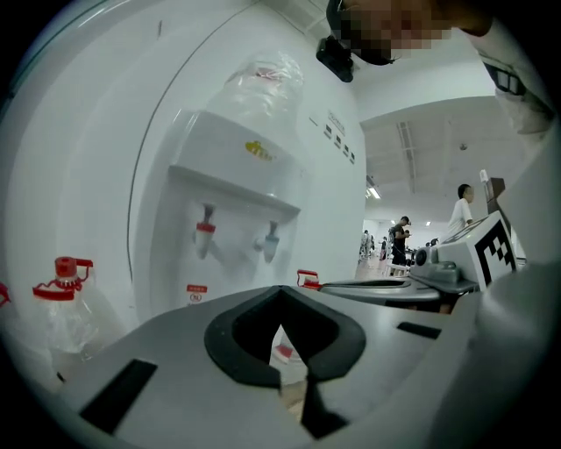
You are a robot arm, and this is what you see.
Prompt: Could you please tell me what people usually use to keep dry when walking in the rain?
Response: An umbrella or a raincoat

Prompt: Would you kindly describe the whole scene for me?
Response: A wide-angle view shows a water dispenser with a clear bottle on top, standing by a wall, with parts of a gripper in the foreground. A person leans in at the top right, and a few other people are in the background. There is also a black-and-white square marker on the right and a clear container with a red top on the left.

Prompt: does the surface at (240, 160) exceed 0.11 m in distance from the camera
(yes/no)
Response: yes

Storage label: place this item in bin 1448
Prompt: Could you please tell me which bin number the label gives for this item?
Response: The label says the item should go in bin 1448.

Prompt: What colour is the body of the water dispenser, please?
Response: The body of the water dispenser is white.

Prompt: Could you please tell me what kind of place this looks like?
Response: A bright indoor room with white walls

